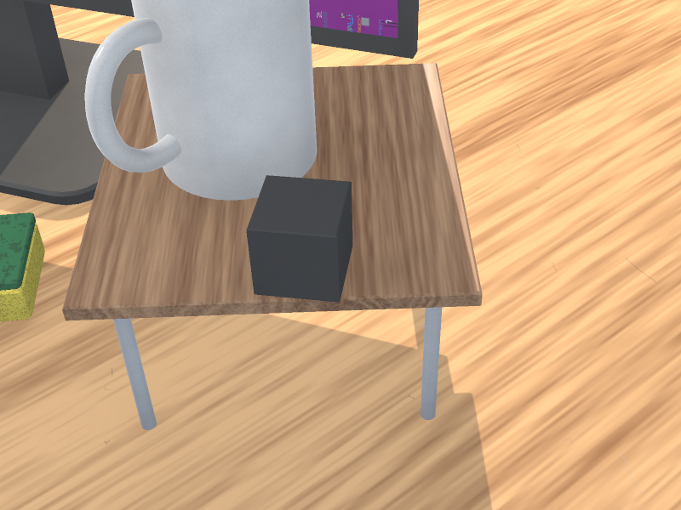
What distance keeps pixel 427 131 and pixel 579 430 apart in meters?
0.156

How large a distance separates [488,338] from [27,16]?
35.8 cm

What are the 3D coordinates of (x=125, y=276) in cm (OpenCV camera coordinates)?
(-8.6, 0.9, 37.9)

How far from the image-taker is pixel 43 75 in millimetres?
629

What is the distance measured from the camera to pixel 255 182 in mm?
410

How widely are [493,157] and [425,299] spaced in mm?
247

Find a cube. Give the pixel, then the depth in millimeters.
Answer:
(300, 238), 345 millimeters

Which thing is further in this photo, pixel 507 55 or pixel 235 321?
pixel 507 55

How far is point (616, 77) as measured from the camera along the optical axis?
661mm

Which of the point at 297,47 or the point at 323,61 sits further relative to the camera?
the point at 323,61

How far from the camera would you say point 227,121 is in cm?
38.7

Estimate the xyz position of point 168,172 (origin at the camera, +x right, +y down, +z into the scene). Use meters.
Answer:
(-0.078, -0.037, 0.425)

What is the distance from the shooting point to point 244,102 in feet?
1.255

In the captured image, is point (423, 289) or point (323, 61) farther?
point (323, 61)

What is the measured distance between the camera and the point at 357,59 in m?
0.690

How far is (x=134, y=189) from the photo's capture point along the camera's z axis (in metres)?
0.422

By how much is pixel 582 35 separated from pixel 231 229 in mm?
413

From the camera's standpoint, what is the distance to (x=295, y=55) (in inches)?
15.18
